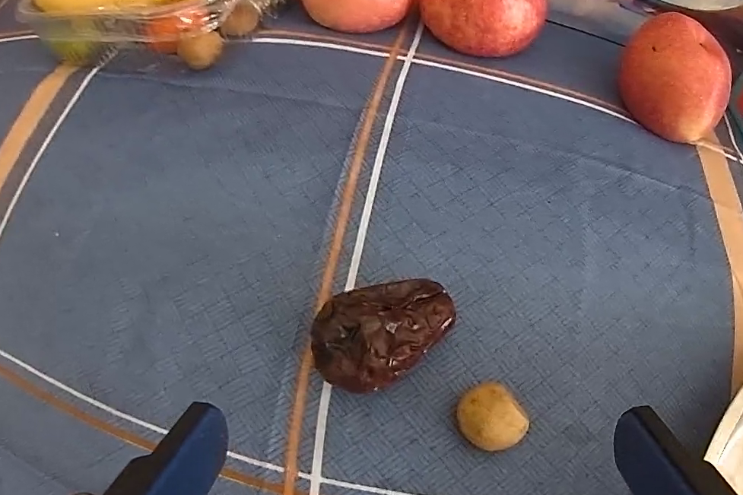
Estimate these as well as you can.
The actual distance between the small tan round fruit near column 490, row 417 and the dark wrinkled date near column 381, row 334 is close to 4.8 cm.
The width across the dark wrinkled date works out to 3.7 cm.
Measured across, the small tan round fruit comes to 2.4 cm.
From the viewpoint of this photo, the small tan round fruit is 15.7 cm away.
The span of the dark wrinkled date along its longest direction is 5.5 cm.
